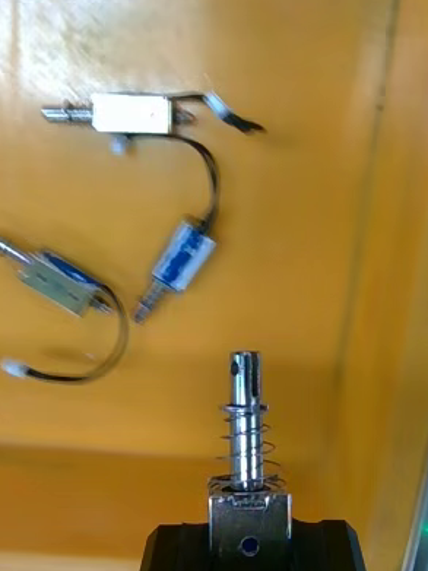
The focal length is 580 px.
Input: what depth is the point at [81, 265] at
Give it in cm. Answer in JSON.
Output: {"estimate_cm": 25.8}
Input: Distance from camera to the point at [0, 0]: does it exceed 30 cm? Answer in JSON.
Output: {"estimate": false}
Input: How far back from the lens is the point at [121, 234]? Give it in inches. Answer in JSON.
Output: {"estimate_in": 10.0}
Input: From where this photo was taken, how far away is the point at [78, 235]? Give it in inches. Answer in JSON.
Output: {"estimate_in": 10.0}
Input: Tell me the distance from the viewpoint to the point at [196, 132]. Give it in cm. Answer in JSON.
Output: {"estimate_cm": 24.0}
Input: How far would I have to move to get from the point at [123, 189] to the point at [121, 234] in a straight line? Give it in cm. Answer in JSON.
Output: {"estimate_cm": 2.0}
